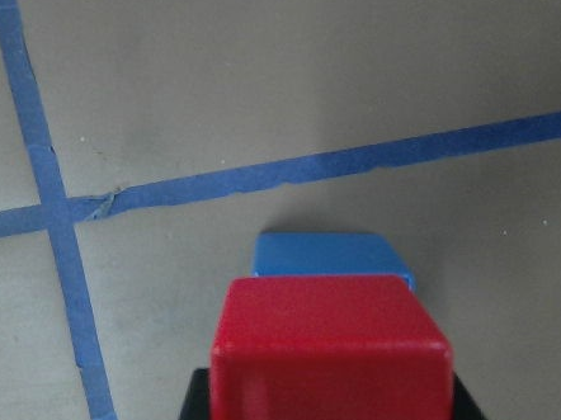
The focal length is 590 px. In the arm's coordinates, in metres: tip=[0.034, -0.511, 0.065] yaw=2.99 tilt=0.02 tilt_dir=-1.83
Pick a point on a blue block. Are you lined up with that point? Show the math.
Blue block: pixel (284, 254)
Where the gripper would land: (321, 397)
Offset right in the image ≈ -0.010 m
Offset up in the image ≈ 0.031 m
Image right, in the arm's axes = (cos(yaw), sin(yaw)) = (cos(2.99), sin(2.99)) = (-0.989, 0.151)
Image up, in the arm's axes = (-sin(yaw), cos(yaw)) = (-0.151, -0.989)
Move = offset right × image right + offset up × image up = -0.010 × (-0.989, 0.151) + 0.031 × (-0.151, -0.989) = (0.005, -0.032) m
Target = tip + move = (0.034, -0.511) + (0.005, -0.032) = (0.039, -0.543) m
Distance to move = √(0.005² + (-0.032)²) = 0.032 m
Lined up (within 0.02 m)? 0.032 ≥ 0.02, so no
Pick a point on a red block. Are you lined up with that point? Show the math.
Red block: pixel (333, 366)
Where the gripper would land: (321, 397)
Offset right in the image ≈ -0.001 m
Offset up in the image ≈ 0.026 m
Image right, in the arm's axes = (cos(yaw), sin(yaw)) = (cos(2.99), sin(2.99)) = (-0.989, 0.151)
Image up, in the arm's axes = (-sin(yaw), cos(yaw)) = (-0.151, -0.989)
Move = offset right × image right + offset up × image up = -0.001 × (-0.989, 0.151) + 0.026 × (-0.151, -0.989) = (-0.003, -0.026) m
Target = tip + move = (0.034, -0.511) + (-0.003, -0.026) = (0.031, -0.537) m
Distance to move = √((-0.003)² + (-0.026)²) = 0.026 m
Lined up (within 0.02 m)? 0.026 ≥ 0.02, so no
